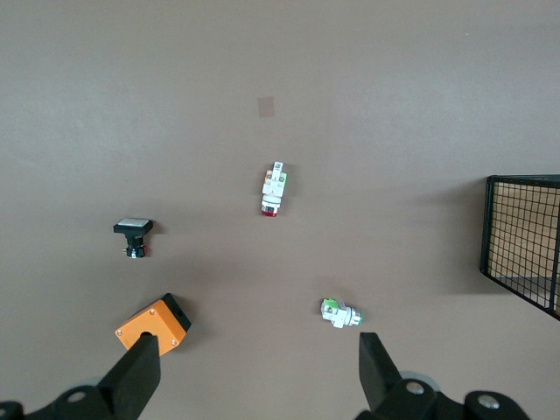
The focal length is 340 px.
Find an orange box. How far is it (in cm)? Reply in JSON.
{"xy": [156, 324], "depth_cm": 51.5}
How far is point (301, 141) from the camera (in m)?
0.524
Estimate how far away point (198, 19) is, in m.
0.500
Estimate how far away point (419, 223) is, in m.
0.538
